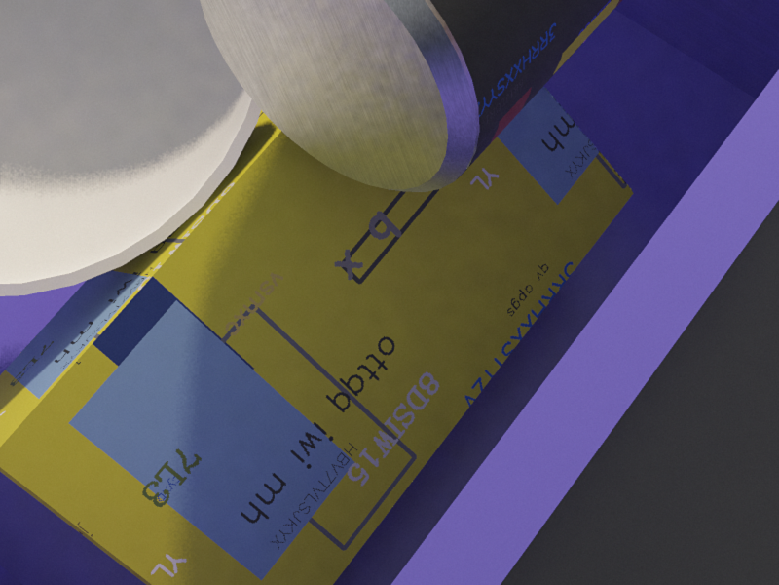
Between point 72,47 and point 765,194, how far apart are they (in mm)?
197

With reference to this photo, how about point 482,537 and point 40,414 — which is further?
point 40,414

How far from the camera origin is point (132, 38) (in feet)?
1.037

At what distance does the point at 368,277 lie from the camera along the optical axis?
11.57 inches

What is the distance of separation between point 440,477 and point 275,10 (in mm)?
172

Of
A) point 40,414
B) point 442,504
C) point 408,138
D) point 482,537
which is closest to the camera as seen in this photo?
point 482,537

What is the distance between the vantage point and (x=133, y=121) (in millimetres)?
316

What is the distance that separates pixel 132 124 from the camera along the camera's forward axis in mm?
316

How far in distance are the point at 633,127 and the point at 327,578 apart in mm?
190

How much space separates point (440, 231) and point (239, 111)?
6.1 centimetres

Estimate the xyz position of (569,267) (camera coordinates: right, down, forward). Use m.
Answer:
(0.050, -0.007, 0.321)

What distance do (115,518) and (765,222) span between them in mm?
234

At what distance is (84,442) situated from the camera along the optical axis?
10.43 inches

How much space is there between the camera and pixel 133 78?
0.316 meters

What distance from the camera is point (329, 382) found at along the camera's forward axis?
291mm

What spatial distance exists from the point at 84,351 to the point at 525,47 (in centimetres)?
12.2

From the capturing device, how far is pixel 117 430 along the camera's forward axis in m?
0.268

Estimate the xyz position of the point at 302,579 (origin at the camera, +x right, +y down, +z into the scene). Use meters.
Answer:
(-0.022, 0.073, 0.290)

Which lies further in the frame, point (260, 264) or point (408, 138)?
point (260, 264)

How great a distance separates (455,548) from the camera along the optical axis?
0.600 feet

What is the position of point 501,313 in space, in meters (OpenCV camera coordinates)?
(0.031, 0.006, 0.312)

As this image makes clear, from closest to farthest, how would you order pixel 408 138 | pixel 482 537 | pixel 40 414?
pixel 482 537
pixel 408 138
pixel 40 414

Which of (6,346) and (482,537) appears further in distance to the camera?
(6,346)
